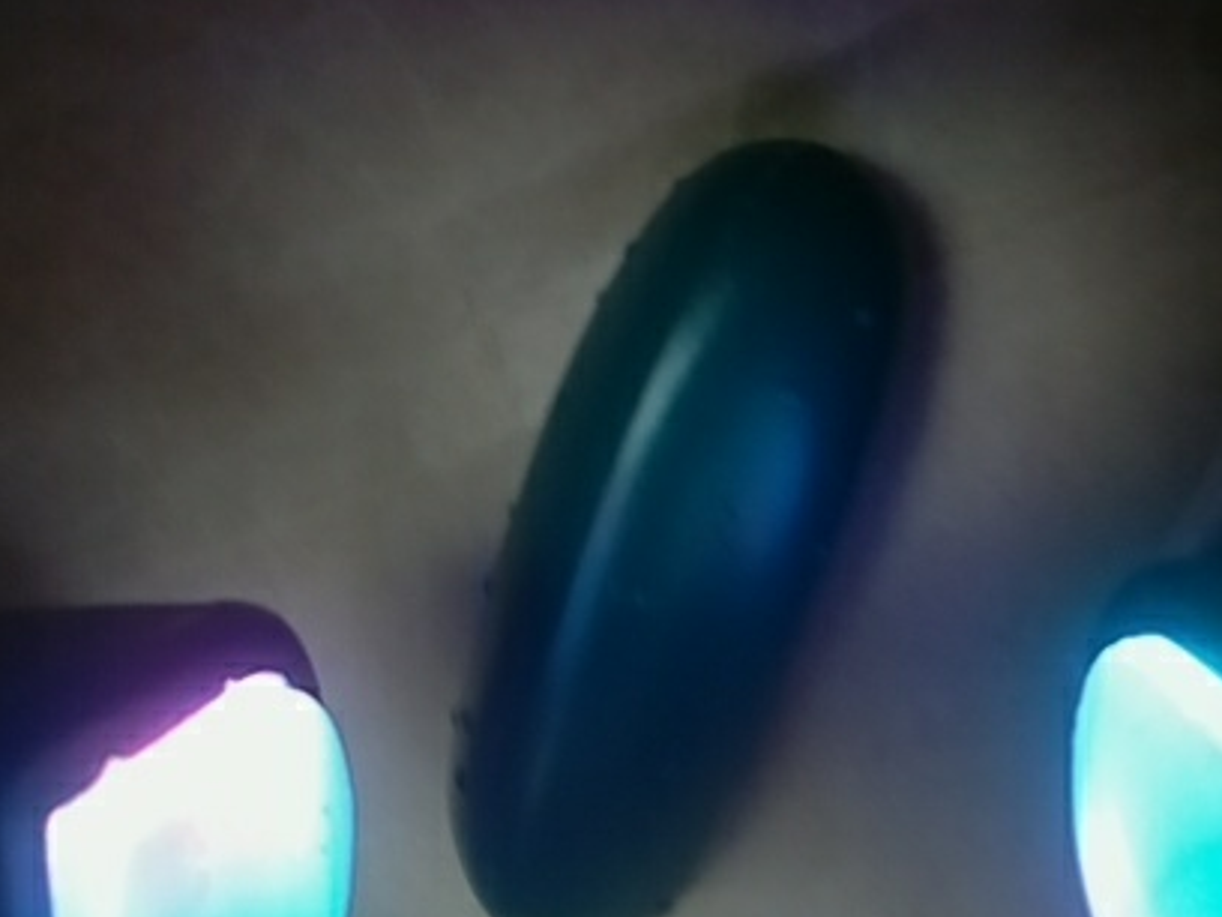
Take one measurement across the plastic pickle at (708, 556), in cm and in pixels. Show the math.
Real span ≈ 2.3 cm
Edge pixels: (527, 473), (816, 606)
Span in pixels = √((816 − 527)² + (606 − 473)²) = 318 px
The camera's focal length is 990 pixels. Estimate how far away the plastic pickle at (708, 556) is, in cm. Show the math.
Distance from the camera = focal length × real span / span in pixels = 990 × 2.3 / 318 = 7.2 cm
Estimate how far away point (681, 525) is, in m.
0.066
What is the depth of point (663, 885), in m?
0.077
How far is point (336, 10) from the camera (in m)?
0.088
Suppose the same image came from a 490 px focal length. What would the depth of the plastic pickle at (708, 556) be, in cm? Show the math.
Distance from the camera = focal length × real span / span in pixels = 490 × 2.3 / 318 = 3.5 cm
